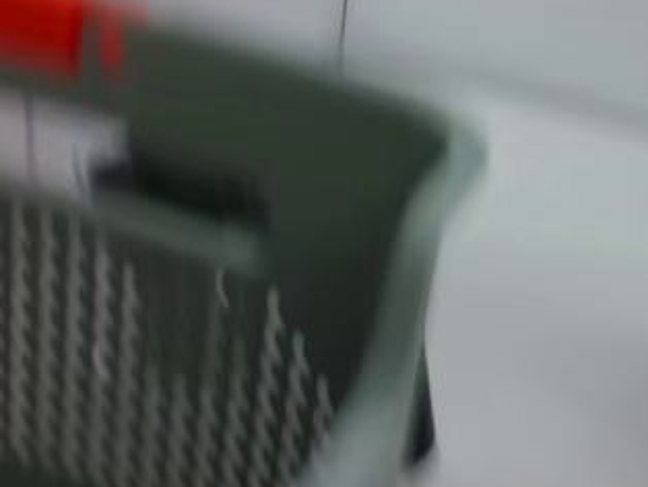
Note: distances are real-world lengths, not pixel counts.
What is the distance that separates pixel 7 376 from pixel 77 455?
35mm

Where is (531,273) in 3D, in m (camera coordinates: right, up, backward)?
(0.111, -0.016, -0.669)

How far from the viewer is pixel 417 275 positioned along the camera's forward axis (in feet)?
0.860

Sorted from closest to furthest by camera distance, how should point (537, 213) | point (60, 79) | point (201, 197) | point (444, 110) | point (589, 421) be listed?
1. point (444, 110)
2. point (60, 79)
3. point (201, 197)
4. point (589, 421)
5. point (537, 213)

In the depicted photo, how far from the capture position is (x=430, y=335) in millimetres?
605

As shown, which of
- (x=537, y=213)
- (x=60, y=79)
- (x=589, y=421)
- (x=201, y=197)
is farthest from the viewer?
(x=537, y=213)

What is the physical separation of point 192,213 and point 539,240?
1.067ft

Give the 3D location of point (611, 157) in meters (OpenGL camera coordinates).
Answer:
(0.190, 0.057, -0.820)

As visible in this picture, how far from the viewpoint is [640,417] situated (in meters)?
0.559

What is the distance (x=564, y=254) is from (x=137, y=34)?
0.384 m

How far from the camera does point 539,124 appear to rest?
859 millimetres

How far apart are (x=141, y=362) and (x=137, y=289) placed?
1.00 inches

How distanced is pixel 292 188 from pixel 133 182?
0.333 ft

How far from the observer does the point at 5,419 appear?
43.6 centimetres

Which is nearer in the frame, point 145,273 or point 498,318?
point 145,273

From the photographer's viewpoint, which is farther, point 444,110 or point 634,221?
point 634,221

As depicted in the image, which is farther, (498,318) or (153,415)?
(498,318)

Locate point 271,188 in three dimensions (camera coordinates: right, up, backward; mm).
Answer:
(-15, 16, -360)

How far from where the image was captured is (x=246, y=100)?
1.158 ft

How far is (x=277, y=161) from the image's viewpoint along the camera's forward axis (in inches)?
13.99

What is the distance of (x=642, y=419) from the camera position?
0.558 meters

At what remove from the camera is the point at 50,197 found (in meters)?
0.401

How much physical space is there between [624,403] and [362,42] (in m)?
0.432
